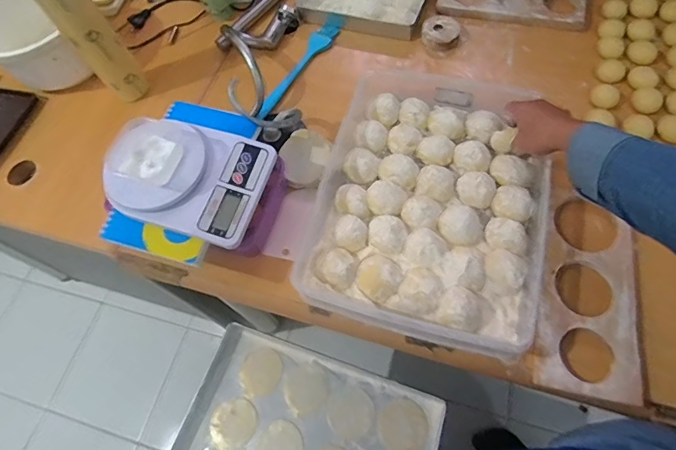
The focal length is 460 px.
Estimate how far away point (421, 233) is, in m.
0.582
